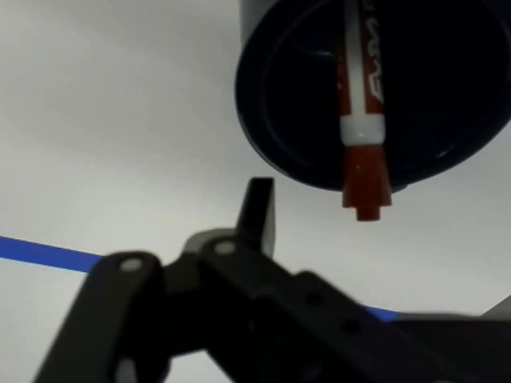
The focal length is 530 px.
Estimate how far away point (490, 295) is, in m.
0.50
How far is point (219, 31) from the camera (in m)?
0.26
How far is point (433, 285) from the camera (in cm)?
46.9
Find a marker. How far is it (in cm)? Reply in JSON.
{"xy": [367, 182], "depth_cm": 18.7}
